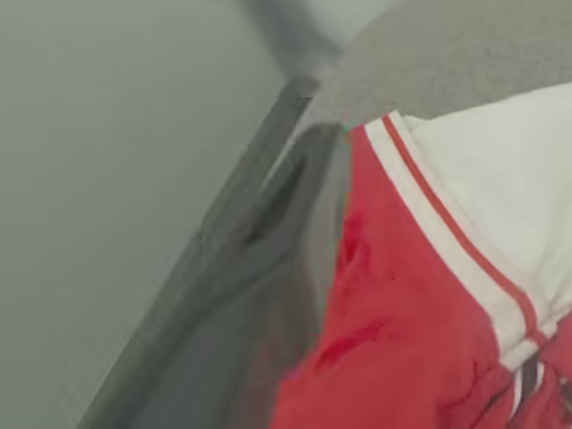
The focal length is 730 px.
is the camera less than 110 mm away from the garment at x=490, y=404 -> No.
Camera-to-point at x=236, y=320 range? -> About 80 mm.
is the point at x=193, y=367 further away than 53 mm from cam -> Yes.
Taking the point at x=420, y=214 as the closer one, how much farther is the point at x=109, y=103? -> About 347 mm.
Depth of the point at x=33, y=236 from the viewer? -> About 612 mm.
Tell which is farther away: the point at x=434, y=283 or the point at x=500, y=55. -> The point at x=500, y=55.
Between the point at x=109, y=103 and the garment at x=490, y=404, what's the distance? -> About 485 mm.
